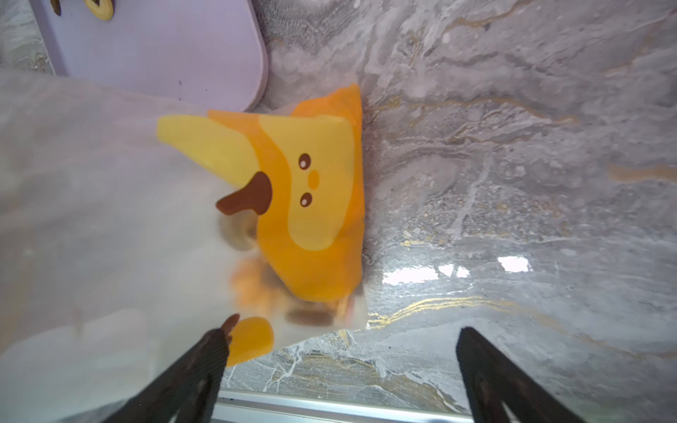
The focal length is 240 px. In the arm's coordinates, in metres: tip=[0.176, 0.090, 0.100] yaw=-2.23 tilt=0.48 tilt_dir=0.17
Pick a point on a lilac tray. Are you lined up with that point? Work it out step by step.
Lilac tray: pixel (184, 50)
Spot straight below the gripper: (384, 260)
Gap right in the image ≈ -0.183 m
Gap up in the image ≈ 0.163 m
Image right, in the arm's axes = (cos(yaw), sin(yaw)) = (cos(-2.23), sin(-2.23)) = (-0.612, -0.790)
Image up, in the arm's axes = (-sin(yaw), cos(yaw)) = (0.790, -0.612)
Move = gap right × image right + gap up × image up = -0.183 × (-0.612, -0.790) + 0.163 × (0.790, -0.612) = (0.241, 0.045) m
Goal = tip + move = (0.176, 0.090) + (0.241, 0.045) = (0.417, 0.135) m
Length of the move = √(0.241² + 0.045²) = 0.245 m
Lined up (within 0.02 m)? 0.245 ≥ 0.02, so no
